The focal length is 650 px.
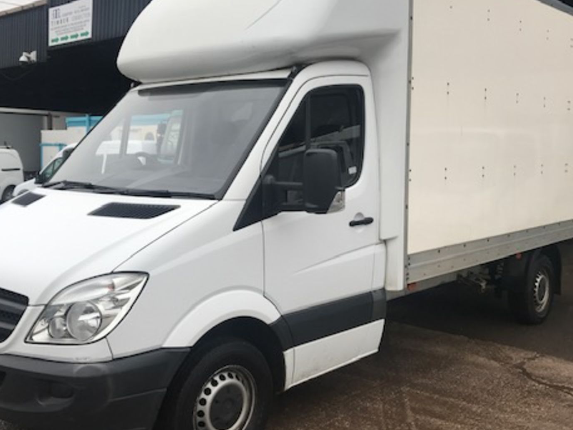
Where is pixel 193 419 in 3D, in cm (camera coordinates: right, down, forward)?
(-49, 107, 337)

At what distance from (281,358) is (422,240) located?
1.46 meters

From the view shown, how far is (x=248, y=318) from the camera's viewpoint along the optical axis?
11.8 feet

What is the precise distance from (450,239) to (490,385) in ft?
3.98

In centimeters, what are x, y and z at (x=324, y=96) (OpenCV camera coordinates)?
(23, -74, 402)

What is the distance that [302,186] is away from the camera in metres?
3.55

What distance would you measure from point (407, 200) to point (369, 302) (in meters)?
0.74

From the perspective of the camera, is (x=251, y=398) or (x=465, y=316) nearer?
(x=251, y=398)

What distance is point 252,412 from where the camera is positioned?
3.71 m

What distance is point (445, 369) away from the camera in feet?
18.0

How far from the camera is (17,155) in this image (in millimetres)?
19236

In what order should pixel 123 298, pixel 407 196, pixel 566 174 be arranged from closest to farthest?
pixel 123 298, pixel 407 196, pixel 566 174

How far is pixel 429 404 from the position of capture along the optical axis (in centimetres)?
469

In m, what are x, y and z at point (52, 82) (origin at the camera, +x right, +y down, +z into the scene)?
(-9.88, -5.62, 26.75)

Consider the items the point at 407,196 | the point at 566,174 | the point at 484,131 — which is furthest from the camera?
the point at 566,174

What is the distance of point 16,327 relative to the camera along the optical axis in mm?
3054

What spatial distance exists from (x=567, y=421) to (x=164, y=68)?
365 cm

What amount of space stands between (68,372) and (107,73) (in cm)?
2267

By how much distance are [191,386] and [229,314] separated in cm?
42

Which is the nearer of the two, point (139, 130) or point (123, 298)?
point (123, 298)

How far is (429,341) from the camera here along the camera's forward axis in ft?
20.7

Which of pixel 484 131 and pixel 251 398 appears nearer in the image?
pixel 251 398

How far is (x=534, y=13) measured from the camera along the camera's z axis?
19.2 feet
